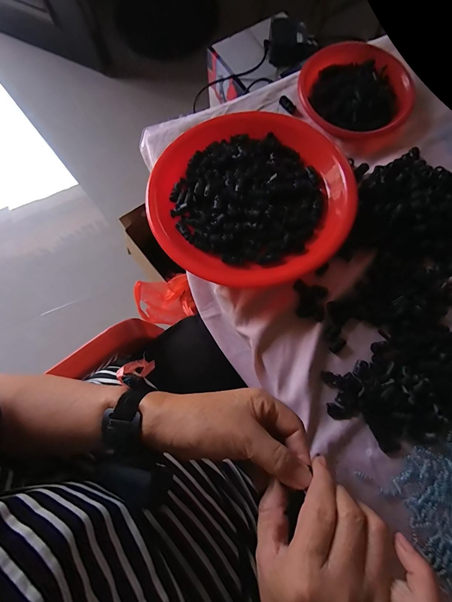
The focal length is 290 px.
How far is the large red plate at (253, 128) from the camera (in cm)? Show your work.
Edges: (145, 199), (357, 199)
Real span ≈ 28.0 cm
Span in the image = 357 - 145 = 212 px
Distance from the camera = focal length * real span / span in the image = 290 * 28.0 / 212 = 38.3 cm
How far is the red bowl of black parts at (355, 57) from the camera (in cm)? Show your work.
Edges: (297, 89), (414, 89)
Real span ≈ 17.0 cm
Span in the image = 414 - 297 = 117 px
Distance from the camera = focal length * real span / span in the image = 290 * 17.0 / 117 = 42.1 cm
